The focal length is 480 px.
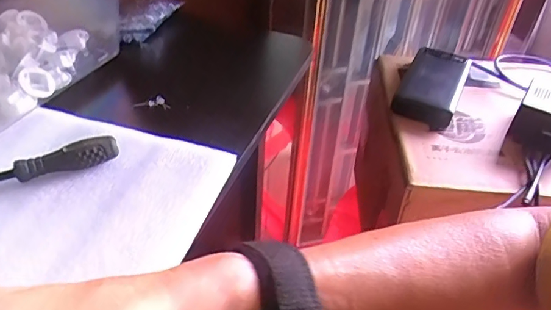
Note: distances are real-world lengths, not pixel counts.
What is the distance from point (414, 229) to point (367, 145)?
1.566 feet

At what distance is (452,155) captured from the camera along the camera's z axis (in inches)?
21.22

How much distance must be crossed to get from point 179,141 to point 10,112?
16.5cm

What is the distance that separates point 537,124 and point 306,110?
0.43 metres

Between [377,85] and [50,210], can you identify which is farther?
[377,85]

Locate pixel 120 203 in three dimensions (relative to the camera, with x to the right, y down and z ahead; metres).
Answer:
(-0.121, 0.038, 0.377)

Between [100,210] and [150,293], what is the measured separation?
213mm

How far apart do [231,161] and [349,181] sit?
2.194 feet

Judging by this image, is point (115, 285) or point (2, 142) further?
point (2, 142)

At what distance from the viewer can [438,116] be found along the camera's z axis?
585 mm

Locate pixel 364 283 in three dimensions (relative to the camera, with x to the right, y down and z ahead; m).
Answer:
(0.042, 0.060, 0.225)

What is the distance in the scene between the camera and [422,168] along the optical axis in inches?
20.29

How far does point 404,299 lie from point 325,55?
64.5 centimetres

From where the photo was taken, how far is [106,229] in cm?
35.3

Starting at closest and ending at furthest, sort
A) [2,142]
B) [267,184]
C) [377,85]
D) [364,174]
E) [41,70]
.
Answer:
[2,142], [41,70], [377,85], [364,174], [267,184]

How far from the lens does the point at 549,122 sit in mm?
522

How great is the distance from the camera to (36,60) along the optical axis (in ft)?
1.65

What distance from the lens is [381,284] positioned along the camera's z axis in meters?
0.23

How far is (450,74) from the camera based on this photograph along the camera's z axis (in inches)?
25.02

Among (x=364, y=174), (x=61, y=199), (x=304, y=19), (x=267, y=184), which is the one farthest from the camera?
(x=267, y=184)

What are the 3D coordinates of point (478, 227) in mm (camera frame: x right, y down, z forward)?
(112, 40, 266)

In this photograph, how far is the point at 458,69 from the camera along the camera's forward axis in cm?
63.8

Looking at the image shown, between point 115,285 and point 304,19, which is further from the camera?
point 304,19
